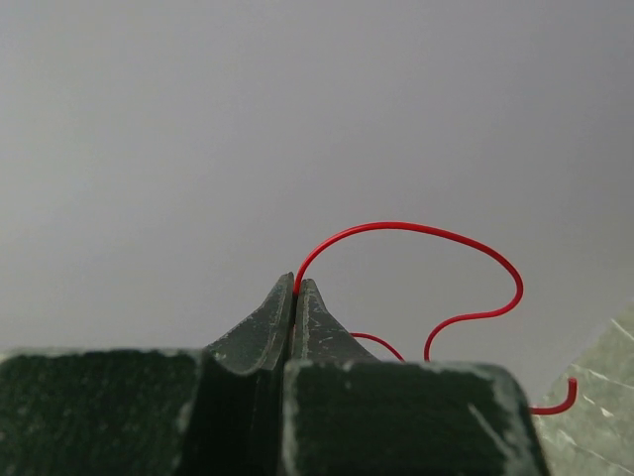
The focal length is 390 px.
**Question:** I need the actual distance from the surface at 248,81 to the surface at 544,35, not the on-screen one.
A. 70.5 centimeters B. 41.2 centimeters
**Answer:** B

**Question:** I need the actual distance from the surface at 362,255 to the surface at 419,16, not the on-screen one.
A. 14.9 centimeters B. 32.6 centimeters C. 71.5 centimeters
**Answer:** B

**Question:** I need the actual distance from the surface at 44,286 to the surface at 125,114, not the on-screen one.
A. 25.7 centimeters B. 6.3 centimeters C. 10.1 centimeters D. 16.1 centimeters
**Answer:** A

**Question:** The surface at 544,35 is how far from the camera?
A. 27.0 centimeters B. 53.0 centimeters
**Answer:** B

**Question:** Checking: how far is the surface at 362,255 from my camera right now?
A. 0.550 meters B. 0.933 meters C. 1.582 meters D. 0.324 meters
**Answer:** A

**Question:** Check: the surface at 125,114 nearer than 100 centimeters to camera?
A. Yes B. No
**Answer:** A

